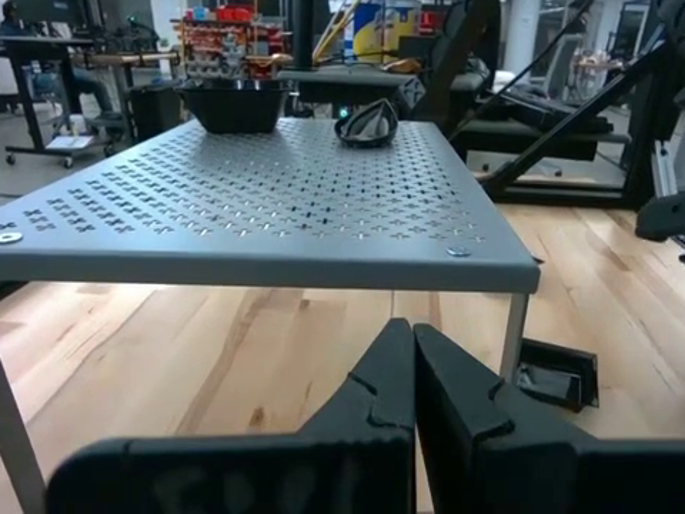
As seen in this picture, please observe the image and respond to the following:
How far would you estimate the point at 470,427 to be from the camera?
0.201ft

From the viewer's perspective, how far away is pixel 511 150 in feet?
3.178

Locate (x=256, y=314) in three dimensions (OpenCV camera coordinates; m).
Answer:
(-0.075, 0.051, 0.411)

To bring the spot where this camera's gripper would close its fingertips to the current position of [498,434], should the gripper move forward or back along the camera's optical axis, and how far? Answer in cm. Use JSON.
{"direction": "back", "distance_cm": 5.1}

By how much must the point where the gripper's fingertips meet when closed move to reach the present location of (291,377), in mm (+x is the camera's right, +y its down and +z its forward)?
(-54, 67, 229)

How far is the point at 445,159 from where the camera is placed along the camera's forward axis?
0.304 m

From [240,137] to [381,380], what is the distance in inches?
12.19

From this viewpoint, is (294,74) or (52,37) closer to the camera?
(294,74)

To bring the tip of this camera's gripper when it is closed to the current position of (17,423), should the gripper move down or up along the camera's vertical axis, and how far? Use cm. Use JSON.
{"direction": "down", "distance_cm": 5.4}

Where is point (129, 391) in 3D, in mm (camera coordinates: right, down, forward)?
(-145, 93, 325)

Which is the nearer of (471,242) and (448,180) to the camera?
(471,242)

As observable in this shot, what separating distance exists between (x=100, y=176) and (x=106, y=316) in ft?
0.639

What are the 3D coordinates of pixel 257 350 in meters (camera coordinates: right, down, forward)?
(-0.066, 0.073, 0.368)

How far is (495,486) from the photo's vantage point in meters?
0.053

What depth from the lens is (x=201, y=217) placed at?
202 millimetres

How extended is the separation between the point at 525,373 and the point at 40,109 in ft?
14.188

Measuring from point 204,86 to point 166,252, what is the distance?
0.237 meters

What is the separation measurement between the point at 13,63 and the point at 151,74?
0.901m

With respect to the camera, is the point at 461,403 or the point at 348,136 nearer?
the point at 461,403

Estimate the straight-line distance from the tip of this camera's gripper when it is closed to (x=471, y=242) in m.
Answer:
0.080

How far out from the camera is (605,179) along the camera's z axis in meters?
0.760

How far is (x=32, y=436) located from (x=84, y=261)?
7.45 inches

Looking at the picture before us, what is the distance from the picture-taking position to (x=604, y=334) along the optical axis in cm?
40.2

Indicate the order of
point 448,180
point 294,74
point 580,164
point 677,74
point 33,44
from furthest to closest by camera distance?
1. point 33,44
2. point 294,74
3. point 580,164
4. point 677,74
5. point 448,180

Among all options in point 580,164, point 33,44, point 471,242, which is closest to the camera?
point 471,242

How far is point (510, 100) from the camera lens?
105.1cm

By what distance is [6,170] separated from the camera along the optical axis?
3.165 meters
